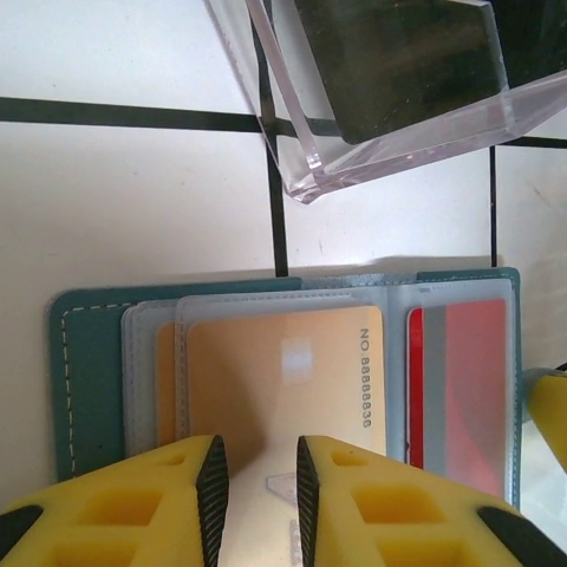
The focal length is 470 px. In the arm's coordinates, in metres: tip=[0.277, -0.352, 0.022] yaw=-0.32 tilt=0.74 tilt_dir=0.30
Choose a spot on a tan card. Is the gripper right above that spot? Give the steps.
Tan card: at (278, 378)
Where the gripper would land: (240, 446)
Offset right in the picture ≈ 0.009 m
Offset up in the picture ≈ 0.014 m
Picture right, in the arm's axes = (cos(yaw), sin(yaw)) = (cos(-0.32), sin(-0.32)) = (0.949, -0.315)
Picture up, in the arm's axes = (-sin(yaw), cos(yaw)) = (0.315, 0.949)
Move = offset right × picture right + offset up × picture up = 0.009 × (0.949, -0.315) + 0.014 × (0.315, 0.949) = (0.013, 0.010) m
Goal = tip + move = (0.277, -0.352) + (0.013, 0.010) = (0.290, -0.342) m
Distance to move = √(0.013² + 0.010²) = 0.016 m
Lined up (within 0.02 m)? 0.016 < 0.02, so yes
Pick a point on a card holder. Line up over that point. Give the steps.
Card holder: at (90, 367)
Where the gripper would land: (240, 446)
Offset right in the picture ≈ -0.029 m
Offset up in the picture ≈ 0.020 m
Picture right, in the arm's axes = (cos(yaw), sin(yaw)) = (cos(-0.32), sin(-0.32)) = (0.949, -0.315)
Picture up, in the arm's axes = (-sin(yaw), cos(yaw)) = (0.315, 0.949)
Move = offset right × picture right + offset up × picture up = -0.029 × (0.949, -0.315) + 0.020 × (0.315, 0.949) = (-0.021, 0.028) m
Goal = tip + move = (0.277, -0.352) + (-0.021, 0.028) = (0.256, -0.324) m
Distance to move = √((-0.021)² + 0.028²) = 0.035 m
Already lined up (within 0.02 m)? 0.035 ≥ 0.02, so no
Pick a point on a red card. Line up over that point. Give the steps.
Red card: at (473, 378)
Where the gripper would land: (240, 446)
Offset right in the picture ≈ 0.086 m
Offset up in the picture ≈ 0.002 m
Picture right, in the arm's axes = (cos(yaw), sin(yaw)) = (cos(-0.32), sin(-0.32)) = (0.949, -0.315)
Picture up, in the arm's axes = (-sin(yaw), cos(yaw)) = (0.315, 0.949)
Move = offset right × picture right + offset up × picture up = 0.086 × (0.949, -0.315) + 0.002 × (0.315, 0.949) = (0.082, -0.025) m
Goal = tip + move = (0.277, -0.352) + (0.082, -0.025) = (0.359, -0.377) m
Distance to move = √(0.082² + (-0.025)²) = 0.086 m
Already lined up (within 0.02 m)? 0.086 ≥ 0.02, so no
